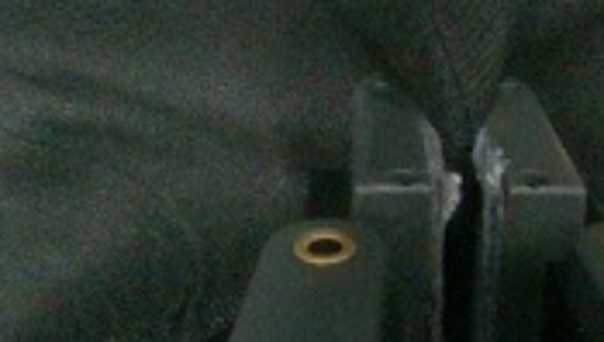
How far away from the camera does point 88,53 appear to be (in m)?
0.154

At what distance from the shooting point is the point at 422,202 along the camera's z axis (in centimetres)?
8.2

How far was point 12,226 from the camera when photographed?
15.2 cm

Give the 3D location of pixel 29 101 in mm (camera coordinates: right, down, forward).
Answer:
(-54, -14, 154)

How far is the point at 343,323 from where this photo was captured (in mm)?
66

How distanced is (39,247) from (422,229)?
0.091 metres

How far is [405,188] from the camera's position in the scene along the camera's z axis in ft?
0.270

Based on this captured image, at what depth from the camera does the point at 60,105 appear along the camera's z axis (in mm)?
154

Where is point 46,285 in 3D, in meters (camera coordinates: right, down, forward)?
(-0.047, 0.021, 0.146)

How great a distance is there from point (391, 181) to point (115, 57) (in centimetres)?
8.8

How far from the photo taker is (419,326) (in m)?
0.087

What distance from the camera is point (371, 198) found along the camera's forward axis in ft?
0.271

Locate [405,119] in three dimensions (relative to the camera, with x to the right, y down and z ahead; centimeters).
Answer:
(1.4, -0.7, 10.0)

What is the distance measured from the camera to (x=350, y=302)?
68 millimetres
